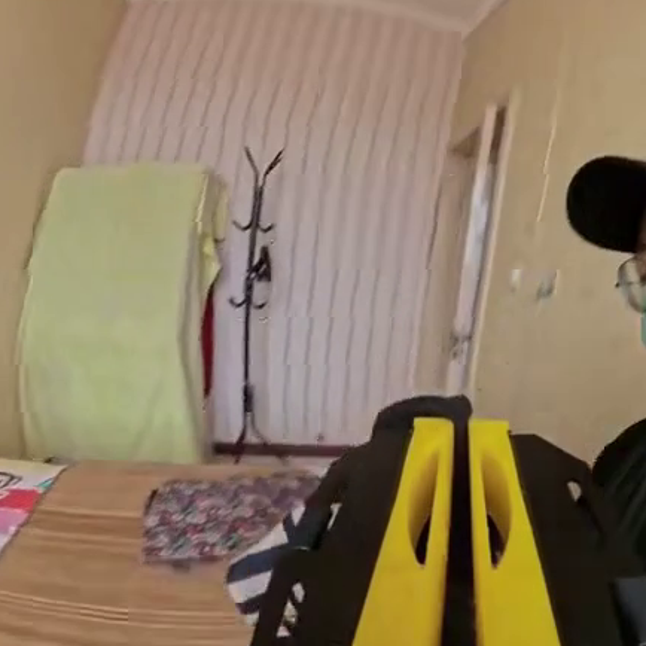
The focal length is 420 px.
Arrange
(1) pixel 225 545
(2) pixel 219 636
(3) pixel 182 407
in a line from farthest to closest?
1. (3) pixel 182 407
2. (1) pixel 225 545
3. (2) pixel 219 636

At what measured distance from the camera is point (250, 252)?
245.8 cm

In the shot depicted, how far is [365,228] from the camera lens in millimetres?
2474

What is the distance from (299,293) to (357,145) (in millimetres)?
933

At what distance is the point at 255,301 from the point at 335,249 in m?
0.539

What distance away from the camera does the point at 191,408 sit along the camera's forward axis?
7.385 feet

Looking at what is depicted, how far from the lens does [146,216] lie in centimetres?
225.4

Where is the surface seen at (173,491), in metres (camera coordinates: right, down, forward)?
(-0.480, 0.473, 1.205)

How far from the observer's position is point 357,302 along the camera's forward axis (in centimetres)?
249.2

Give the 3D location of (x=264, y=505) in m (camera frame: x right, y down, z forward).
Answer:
(-0.187, 0.493, 1.124)

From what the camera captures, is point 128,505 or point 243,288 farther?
point 243,288

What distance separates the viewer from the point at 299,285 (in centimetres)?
248.2

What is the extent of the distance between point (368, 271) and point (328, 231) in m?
0.329

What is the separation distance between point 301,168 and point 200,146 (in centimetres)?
63.3

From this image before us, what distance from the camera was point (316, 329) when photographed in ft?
8.186

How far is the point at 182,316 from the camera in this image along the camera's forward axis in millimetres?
2255

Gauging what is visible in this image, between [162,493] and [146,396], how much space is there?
1.119 m

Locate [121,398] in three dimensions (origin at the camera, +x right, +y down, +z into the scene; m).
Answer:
(-1.117, 0.343, 2.219)

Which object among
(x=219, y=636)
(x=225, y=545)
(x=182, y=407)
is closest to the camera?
(x=219, y=636)

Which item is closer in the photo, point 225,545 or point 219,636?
point 219,636

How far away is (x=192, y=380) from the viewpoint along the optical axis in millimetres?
2301

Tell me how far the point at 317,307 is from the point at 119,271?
3.682 feet
